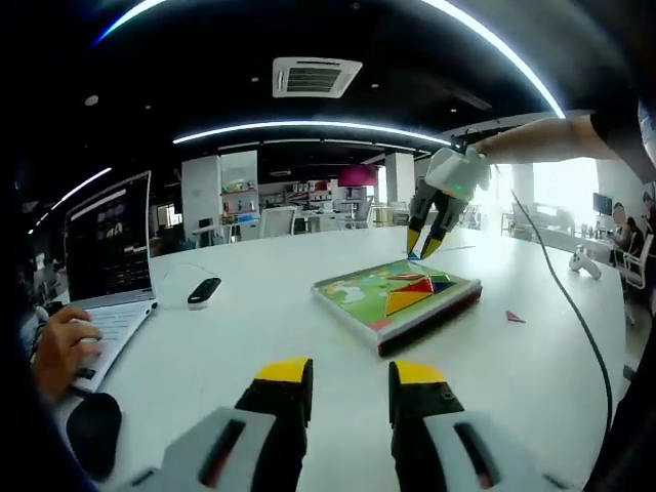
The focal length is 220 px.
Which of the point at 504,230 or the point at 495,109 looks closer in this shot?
the point at 495,109

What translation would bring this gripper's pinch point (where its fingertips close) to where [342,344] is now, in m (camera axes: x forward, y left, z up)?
(0.103, 0.000, -0.039)

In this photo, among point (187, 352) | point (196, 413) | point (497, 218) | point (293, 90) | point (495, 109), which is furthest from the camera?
point (497, 218)

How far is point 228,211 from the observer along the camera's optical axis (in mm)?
3396

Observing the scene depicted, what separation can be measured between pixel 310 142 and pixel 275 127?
1.200m

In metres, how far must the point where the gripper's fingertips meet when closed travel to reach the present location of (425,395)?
0.062

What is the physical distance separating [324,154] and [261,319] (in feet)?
19.375

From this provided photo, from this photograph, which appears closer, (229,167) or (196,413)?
(196,413)

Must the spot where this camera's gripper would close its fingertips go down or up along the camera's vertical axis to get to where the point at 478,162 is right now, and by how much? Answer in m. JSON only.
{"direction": "up", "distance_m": 0.190}

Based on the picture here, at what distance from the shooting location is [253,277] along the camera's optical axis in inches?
18.07

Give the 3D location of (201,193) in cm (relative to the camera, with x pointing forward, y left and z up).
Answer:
(399.6, 331.2, 163.2)

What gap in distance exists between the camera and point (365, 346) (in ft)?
0.727

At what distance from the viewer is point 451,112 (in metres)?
2.789

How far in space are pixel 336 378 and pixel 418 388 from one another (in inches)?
4.59

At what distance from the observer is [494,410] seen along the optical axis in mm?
111

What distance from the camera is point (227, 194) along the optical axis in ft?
10.887

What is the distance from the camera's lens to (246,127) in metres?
3.038

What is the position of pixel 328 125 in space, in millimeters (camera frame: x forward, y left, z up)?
(3733, 332, 2805)

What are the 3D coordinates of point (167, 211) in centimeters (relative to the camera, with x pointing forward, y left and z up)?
(395.1, 445.2, 131.2)

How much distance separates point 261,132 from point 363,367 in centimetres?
483.4

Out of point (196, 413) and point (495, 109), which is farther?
point (495, 109)

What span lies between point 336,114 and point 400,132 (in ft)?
4.898

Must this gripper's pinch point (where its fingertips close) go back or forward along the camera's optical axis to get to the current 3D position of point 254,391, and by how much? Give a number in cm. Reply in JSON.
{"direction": "back", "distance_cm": 5.2}

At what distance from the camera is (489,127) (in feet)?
9.391

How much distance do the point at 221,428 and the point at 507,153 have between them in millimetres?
451

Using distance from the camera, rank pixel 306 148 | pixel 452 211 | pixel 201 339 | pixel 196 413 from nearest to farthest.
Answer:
pixel 196 413, pixel 201 339, pixel 452 211, pixel 306 148

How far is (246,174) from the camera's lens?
11.342 feet
